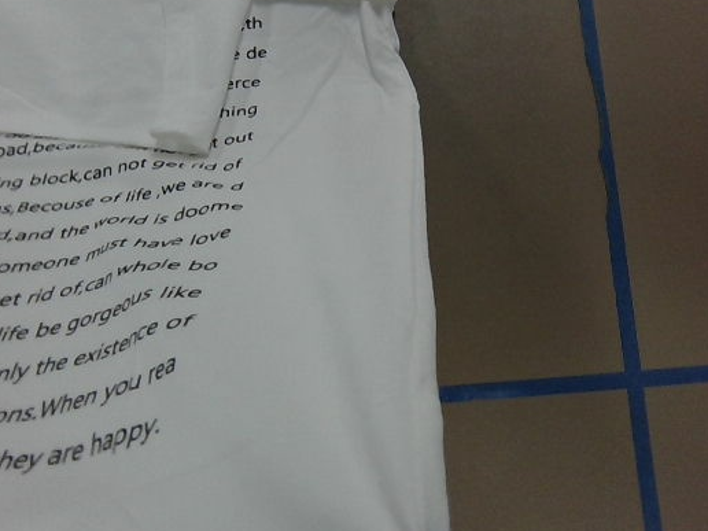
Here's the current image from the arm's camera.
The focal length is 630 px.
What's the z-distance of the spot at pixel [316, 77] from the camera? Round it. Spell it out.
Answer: Thirty-six centimetres
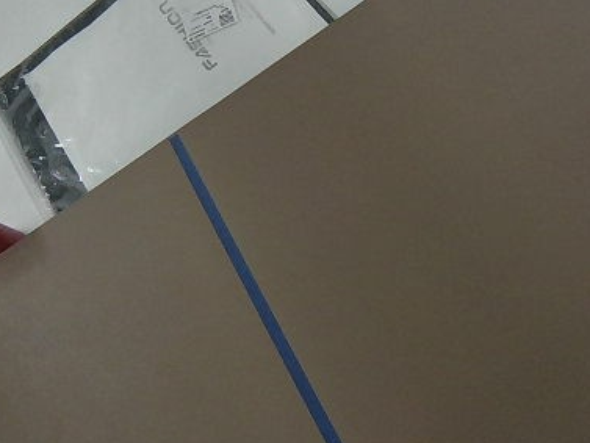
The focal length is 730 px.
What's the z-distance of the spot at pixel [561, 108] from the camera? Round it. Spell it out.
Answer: Fifty-three centimetres
